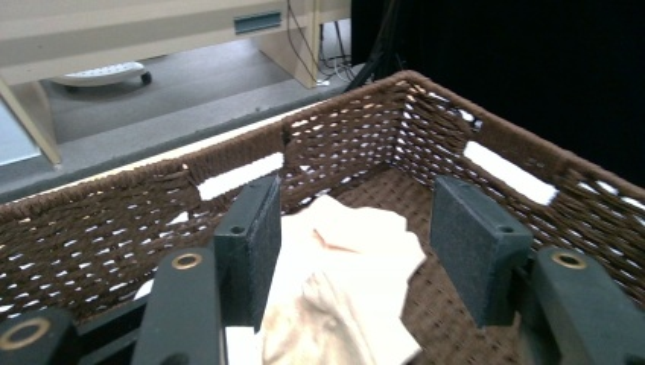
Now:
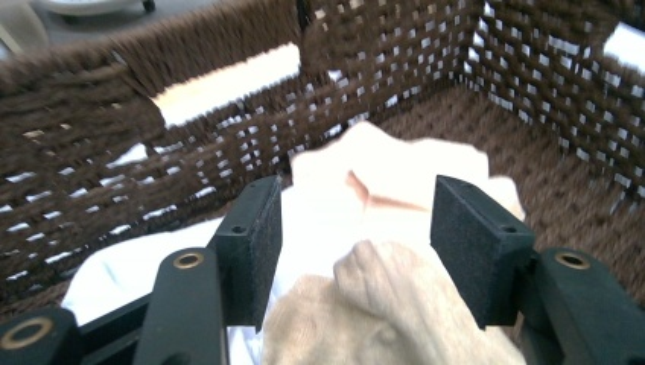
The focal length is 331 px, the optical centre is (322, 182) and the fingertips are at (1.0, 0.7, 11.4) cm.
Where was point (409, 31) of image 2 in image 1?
[352, 140]
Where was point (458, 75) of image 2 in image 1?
[392, 161]
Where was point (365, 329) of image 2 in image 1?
[319, 320]
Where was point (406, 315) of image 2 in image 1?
[342, 310]
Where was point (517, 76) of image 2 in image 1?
[425, 166]
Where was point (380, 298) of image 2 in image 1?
[327, 299]
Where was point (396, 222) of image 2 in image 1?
[342, 260]
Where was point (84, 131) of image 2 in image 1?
[158, 205]
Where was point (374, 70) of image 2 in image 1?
[331, 163]
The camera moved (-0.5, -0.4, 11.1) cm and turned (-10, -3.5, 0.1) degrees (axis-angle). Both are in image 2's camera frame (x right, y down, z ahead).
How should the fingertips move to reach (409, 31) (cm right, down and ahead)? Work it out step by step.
Match in image 1: (352, 140)
Lens distortion: small
Corrected for the turn = (352, 140) rotated by (10, 3.5, -0.1) degrees = (374, 79)
Parallax in y = 79 - 31 = 48 px
Pixels from centre = 79 - 182 = -103 px
Depth = (focal length × move down - pixels from centre × move ahead) / parallax = (331 × (-0.4) - (-103) × 11.1) / 48 = (-132.4 - (-1143.3)) / 48 = 1010.9 / 48 = 21.1 cm
Right of the camera = (x - centre x) × depth / focal length = (409 - 322) × 21.1 / 331 = 5.5 cm
Down from the camera = (y - centre y) × depth / focal length = (31 - 182) × 21.1 / 331 = -9.6 cm
Offset = (right, down, depth) - fingertips = (5.5, -9.6, 21.1) - (1.0, 0.7, 11.4) = (4.5, -10.3, 9.7) cm
Between the fingers? no
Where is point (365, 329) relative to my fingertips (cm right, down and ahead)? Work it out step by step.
Match in image 1: (319, 320)
Lens distortion: small
Corrected for the turn = (319, 320) rotated by (10, 3.5, -0.1) degrees = (339, 256)
Parallax in y = 256 - 329 = -73 px
Pixels from centre = 256 - 182 = 74 px
Depth = (focal length × move down - pixels from centre × move ahead) / parallax = (331 × (-0.4) - 74 × 11.1) / (-73) = (-132.4 - 821.4) / (-73) = -953.8 / (-73) = 13.1 cm
Right of the camera = (x - centre x) × depth / focal length = (365 - 322) × 13.1 / 331 = 1.7 cm
Down from the camera = (y - centre y) × depth / focal length = (329 - 182) × 13.1 / 331 = 5.8 cm
Offset = (right, down, depth) - fingertips = (1.7, 5.8, 13.1) - (1.0, 0.7, 11.4) = (0.7, 5.1, 1.7) cm
Between the fingers? no
